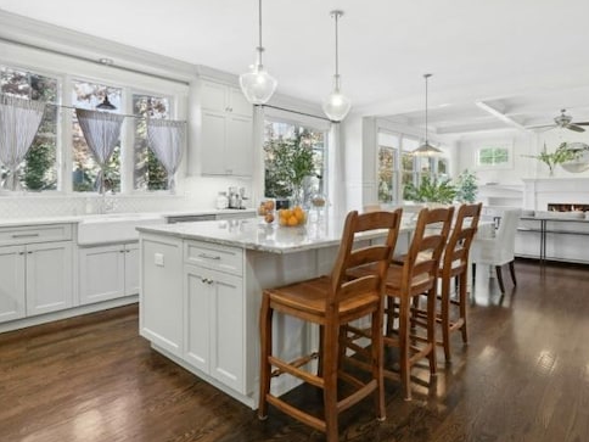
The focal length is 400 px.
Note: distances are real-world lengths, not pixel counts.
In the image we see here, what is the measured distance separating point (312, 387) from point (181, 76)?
13.8 feet

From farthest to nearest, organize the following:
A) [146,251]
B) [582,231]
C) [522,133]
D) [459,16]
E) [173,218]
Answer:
[522,133]
[582,231]
[173,218]
[459,16]
[146,251]

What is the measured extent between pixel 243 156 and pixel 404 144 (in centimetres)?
465

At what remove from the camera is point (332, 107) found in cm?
355

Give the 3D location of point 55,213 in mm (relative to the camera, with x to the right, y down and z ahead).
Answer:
(-2450, -78, 4413)

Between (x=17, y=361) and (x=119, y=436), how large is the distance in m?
1.42

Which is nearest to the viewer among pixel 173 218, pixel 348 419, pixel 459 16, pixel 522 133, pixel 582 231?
pixel 348 419

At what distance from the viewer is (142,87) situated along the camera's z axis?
4.99 metres

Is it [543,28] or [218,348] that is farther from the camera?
[543,28]

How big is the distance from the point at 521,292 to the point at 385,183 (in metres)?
4.48

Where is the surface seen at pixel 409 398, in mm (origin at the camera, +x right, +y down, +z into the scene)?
(650, 998, 2233)

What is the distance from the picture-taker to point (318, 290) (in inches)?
83.9

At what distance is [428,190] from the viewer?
14.1ft

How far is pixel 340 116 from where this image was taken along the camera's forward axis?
3.68 metres

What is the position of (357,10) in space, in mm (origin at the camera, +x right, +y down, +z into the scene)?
(557, -1850, 3495)

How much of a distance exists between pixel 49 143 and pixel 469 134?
9.41m

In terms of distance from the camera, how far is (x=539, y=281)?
4911 millimetres

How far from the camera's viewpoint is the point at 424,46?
4310 mm

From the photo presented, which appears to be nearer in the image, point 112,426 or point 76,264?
point 112,426

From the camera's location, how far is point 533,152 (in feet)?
31.3

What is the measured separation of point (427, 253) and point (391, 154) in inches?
231

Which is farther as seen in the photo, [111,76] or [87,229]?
[111,76]

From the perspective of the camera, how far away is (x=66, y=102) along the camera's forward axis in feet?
14.6
